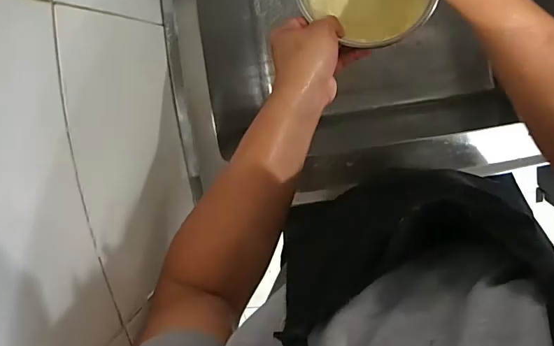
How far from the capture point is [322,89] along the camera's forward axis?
407 mm

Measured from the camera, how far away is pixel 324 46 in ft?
1.30

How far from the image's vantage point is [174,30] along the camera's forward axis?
545mm

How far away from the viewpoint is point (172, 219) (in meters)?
0.51

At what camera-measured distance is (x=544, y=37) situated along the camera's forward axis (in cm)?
25.8

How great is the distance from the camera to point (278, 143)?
0.41 meters

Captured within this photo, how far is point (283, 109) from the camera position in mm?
403

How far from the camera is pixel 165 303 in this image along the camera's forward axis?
1.217ft
